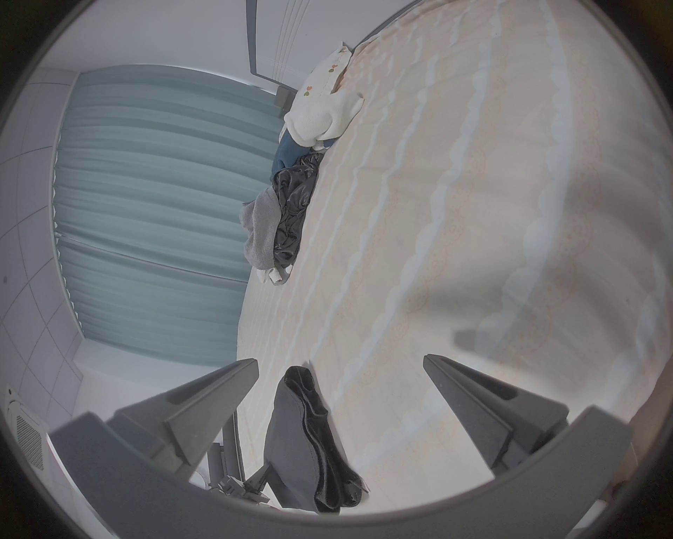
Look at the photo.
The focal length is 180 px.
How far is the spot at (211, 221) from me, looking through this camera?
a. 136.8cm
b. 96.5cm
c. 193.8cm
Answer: a. 136.8cm
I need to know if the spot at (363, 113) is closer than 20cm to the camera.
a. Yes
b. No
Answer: b. No
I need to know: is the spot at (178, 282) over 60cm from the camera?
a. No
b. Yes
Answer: b. Yes
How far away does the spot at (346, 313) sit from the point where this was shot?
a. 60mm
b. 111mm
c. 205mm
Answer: c. 205mm
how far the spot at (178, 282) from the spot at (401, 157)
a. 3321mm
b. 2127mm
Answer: b. 2127mm
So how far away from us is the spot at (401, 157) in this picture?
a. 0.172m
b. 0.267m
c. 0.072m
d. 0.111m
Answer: a. 0.172m
